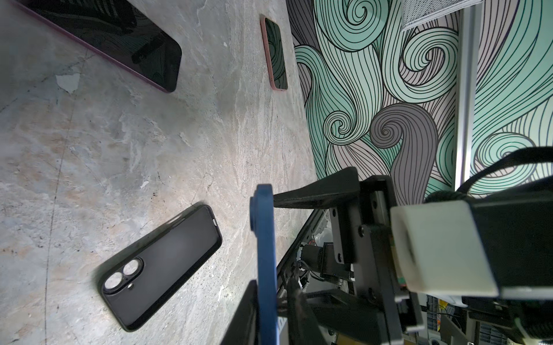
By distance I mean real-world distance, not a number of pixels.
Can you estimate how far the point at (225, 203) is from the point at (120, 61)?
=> roughly 22.2 cm
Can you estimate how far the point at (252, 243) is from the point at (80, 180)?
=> roughly 28.2 cm
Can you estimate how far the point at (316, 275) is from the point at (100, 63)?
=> roughly 55.3 cm
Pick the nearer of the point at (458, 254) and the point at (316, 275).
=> the point at (458, 254)
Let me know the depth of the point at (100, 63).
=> roughly 20.5 cm
